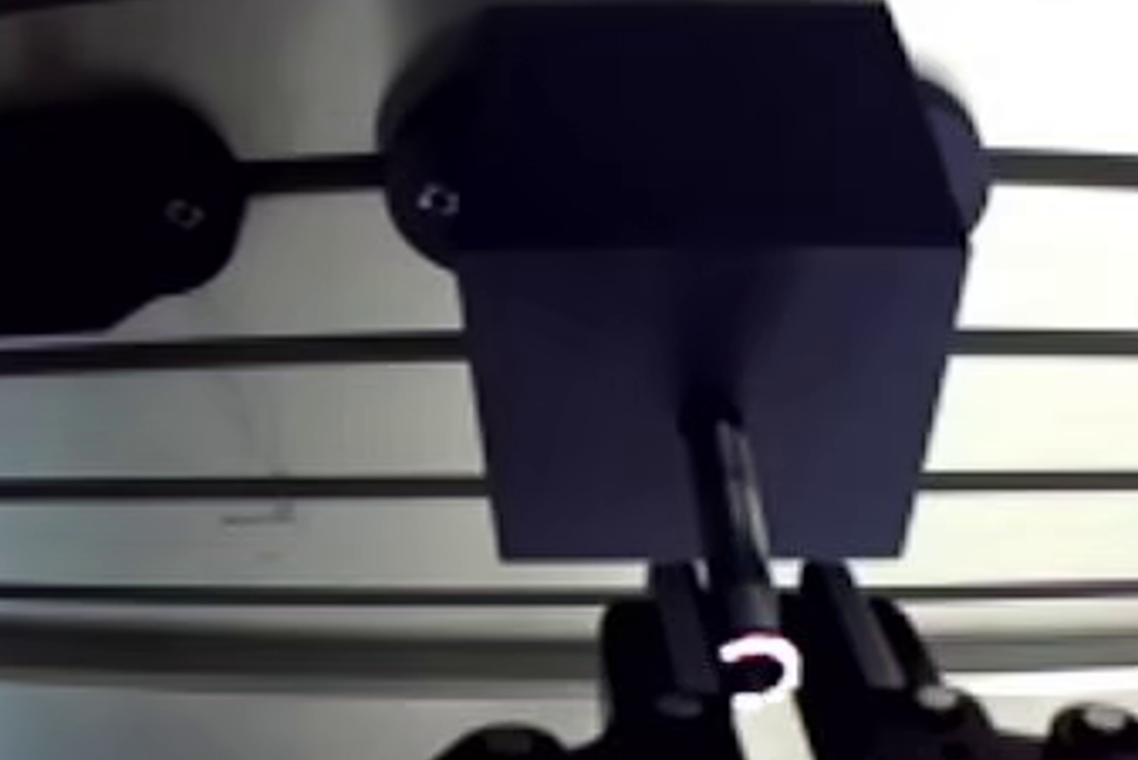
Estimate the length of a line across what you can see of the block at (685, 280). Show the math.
Physical span ≈ 7.4 cm
Opposite edges: (457, 280), (964, 280)
Apparent span = 964 - 457 = 507 px
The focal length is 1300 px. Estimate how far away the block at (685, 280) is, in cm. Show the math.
Depth = focal length * physical span / apparent span = 1300 * 7.4 / 507 = 19.0 cm
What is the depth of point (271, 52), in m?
0.236
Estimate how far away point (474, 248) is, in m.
0.183
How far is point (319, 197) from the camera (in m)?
0.263
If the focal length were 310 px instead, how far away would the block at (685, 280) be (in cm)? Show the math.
Depth = focal length * physical span / apparent span = 310 * 7.4 / 507 = 4.5 cm
